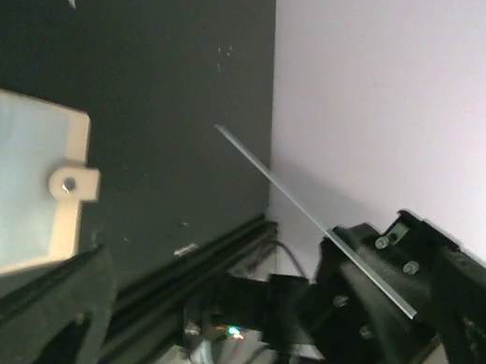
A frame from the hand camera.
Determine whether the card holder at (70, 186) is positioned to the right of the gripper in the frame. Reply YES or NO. NO
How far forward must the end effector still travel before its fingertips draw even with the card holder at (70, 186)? 5.4 in
